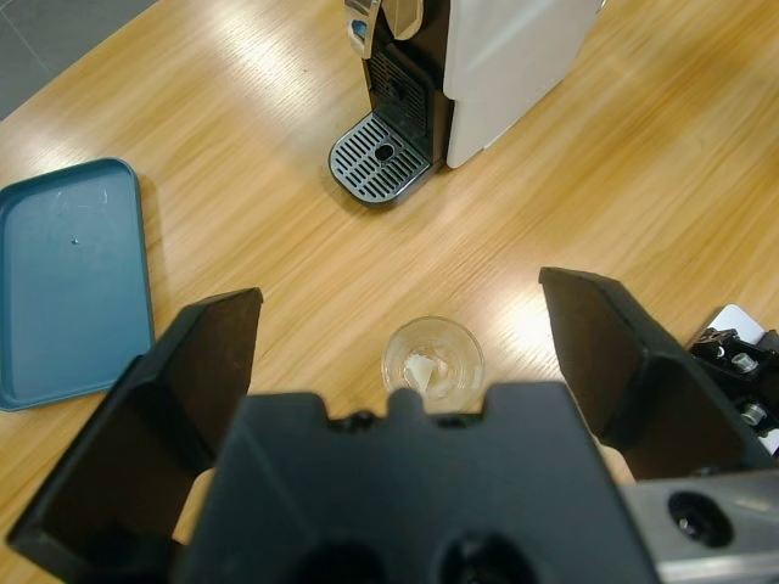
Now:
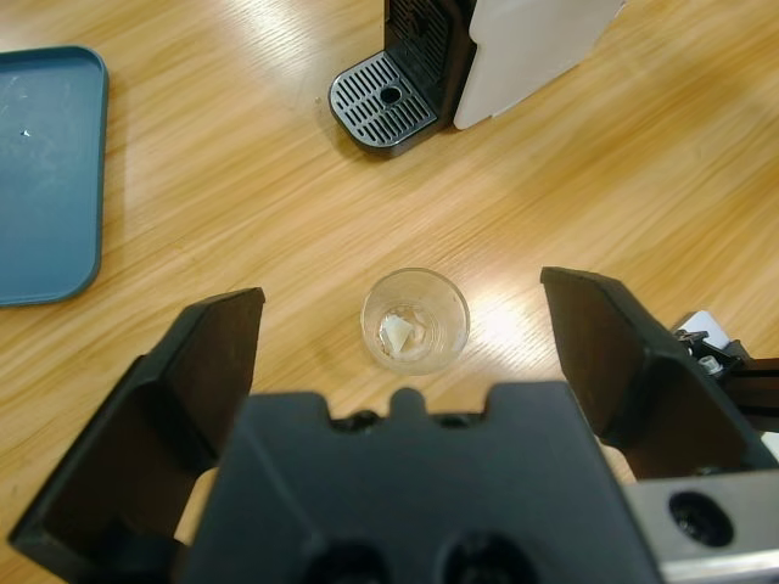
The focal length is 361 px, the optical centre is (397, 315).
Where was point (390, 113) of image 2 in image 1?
[386, 169]
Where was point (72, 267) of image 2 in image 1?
[132, 352]
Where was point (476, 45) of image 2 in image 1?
[453, 101]
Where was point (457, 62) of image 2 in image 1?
[438, 117]
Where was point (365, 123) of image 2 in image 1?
[365, 182]
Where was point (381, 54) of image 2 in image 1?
[370, 115]
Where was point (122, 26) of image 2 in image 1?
[142, 131]
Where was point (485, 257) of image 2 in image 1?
[496, 285]
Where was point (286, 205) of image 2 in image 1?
[305, 267]
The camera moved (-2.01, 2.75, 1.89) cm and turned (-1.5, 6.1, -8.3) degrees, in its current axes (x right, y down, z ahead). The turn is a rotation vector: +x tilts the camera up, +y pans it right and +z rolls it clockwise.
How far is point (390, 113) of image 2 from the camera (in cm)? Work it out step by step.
Same point in image 1: (386, 169)
Lens distortion: small
Without the rotation = (386, 169) rotated by (1.5, -6.1, 8.3) degrees = (369, 154)
Disparity in y = 154 - 113 = 41 px
Pixels from centre = 154 - 315 = -161 px
Depth = (focal length * move down - pixels from centre * move ahead) / disparity = (361 * 2.75 - (-161) * 1.89) / 41 = (992.75 - (-304.29)) / 41 = 1297.04 / 41 = 31.6 cm
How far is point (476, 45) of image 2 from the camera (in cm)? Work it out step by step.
Same point in image 1: (453, 101)
Lens distortion: small
Without the rotation = (453, 101) rotated by (1.5, -6.1, 8.3) degrees = (446, 99)
Disparity in y = 99 - 45 = 54 px
Pixels from centre = 99 - 315 = -216 px
Depth = (focal length * move down - pixels from centre * move ahead) / disparity = (361 * 2.75 - (-216) * 1.89) / 54 = (992.75 - (-408.24)) / 54 = 1400.99 / 54 = 25.9 cm
